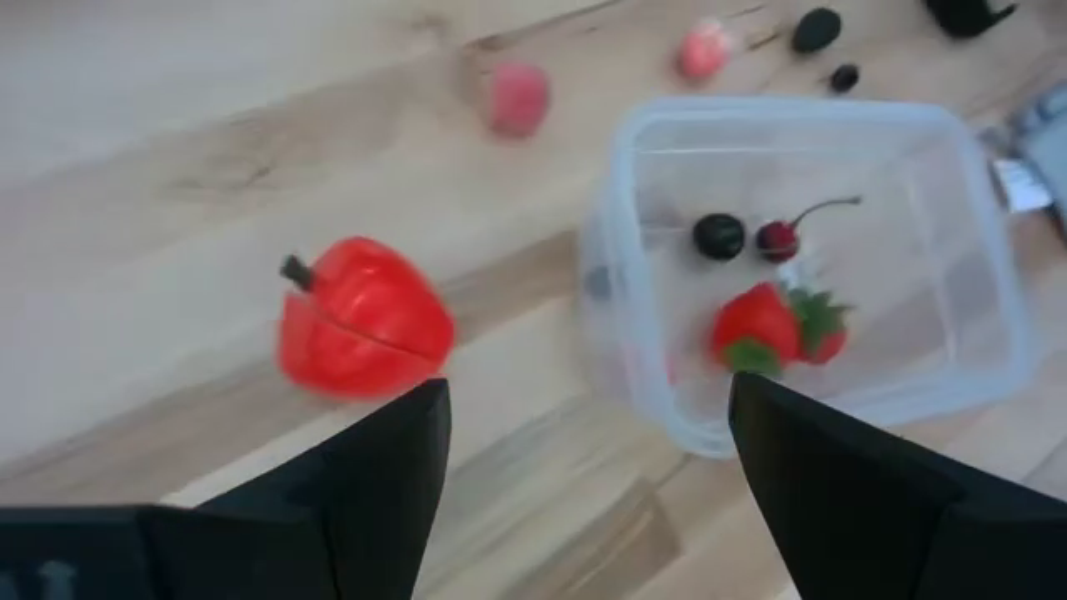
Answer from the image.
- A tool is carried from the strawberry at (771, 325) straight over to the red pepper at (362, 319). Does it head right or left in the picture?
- left
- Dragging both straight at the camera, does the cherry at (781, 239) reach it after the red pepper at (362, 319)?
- yes
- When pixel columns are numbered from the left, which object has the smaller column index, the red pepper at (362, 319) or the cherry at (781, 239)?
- the red pepper
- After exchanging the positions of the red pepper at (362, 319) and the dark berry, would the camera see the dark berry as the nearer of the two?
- yes
